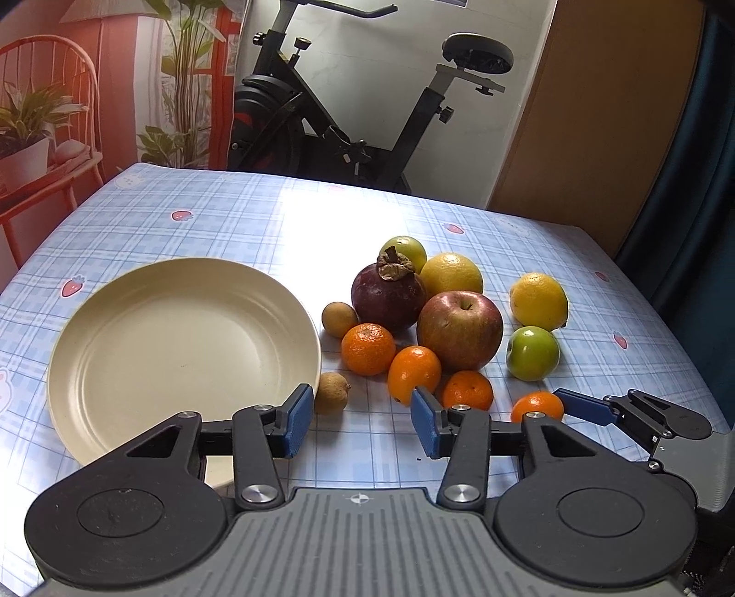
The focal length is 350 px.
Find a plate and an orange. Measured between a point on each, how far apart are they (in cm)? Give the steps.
Plate: at (212, 339), depth ≈ 23.8 cm
Orange: at (414, 365), depth ≈ 22.0 cm
Difference across the image ≈ 14.5 cm
Depth difference = 23.8 - 22.0 = 1.8 cm
Straight-line distance = √(difference across the image² + depth difference²) = √(14.5² + 1.8²) = 14.6 cm
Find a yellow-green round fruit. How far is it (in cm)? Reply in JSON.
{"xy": [445, 272], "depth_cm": 27.9}
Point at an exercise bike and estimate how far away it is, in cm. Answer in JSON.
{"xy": [274, 102], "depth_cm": 97.7}
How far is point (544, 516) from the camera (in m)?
0.05
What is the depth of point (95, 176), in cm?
61.0
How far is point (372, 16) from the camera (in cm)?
87.5
